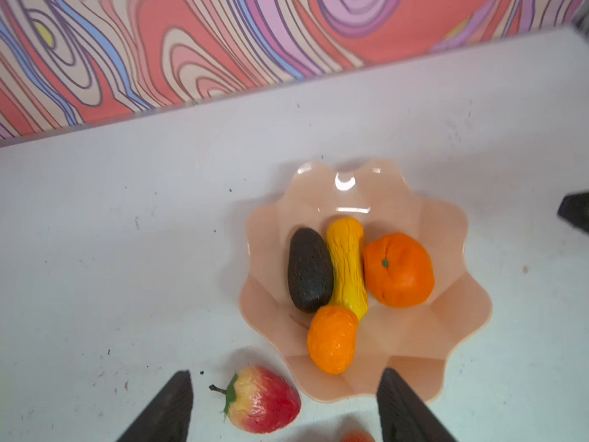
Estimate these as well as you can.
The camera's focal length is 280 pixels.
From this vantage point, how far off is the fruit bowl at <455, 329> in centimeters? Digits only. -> 28.0
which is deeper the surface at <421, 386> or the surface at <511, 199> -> surface at <511, 199>
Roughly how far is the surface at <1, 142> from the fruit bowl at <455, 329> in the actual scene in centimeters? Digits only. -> 78.5
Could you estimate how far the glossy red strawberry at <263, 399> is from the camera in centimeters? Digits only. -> 26.1
